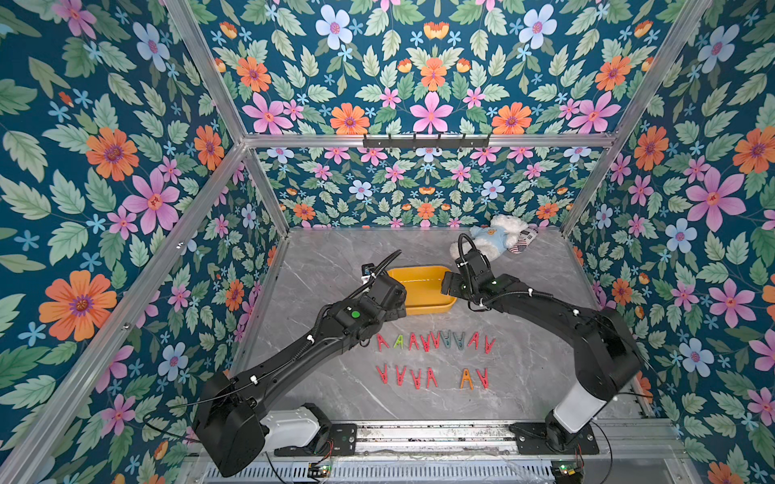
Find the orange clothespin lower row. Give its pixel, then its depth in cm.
(466, 376), 84.3 cm
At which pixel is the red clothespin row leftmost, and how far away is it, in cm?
(380, 339), 91.9 cm
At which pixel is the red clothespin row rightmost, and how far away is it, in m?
(488, 346), 0.901 m
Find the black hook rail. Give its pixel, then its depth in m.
(390, 143), 0.941 m
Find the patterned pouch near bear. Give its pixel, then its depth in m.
(526, 236), 1.155 m
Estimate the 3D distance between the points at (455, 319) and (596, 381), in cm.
52.2
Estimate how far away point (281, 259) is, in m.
1.155
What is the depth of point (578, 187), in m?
1.105
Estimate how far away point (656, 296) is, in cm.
83.2
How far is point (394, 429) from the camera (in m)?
0.783
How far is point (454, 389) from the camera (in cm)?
83.5
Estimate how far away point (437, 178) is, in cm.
108.2
